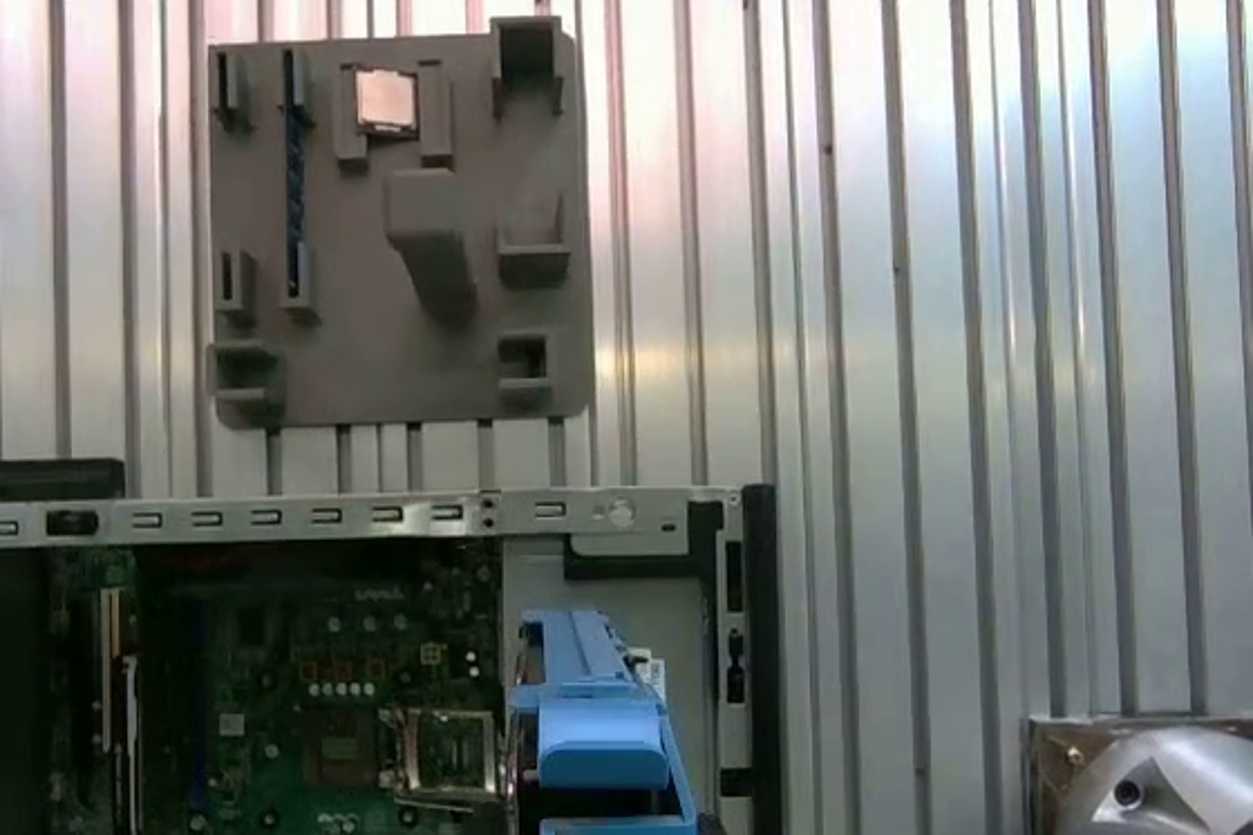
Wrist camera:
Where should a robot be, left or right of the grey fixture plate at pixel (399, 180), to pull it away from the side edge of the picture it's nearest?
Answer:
right
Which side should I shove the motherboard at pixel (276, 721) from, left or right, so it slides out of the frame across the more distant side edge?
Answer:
left
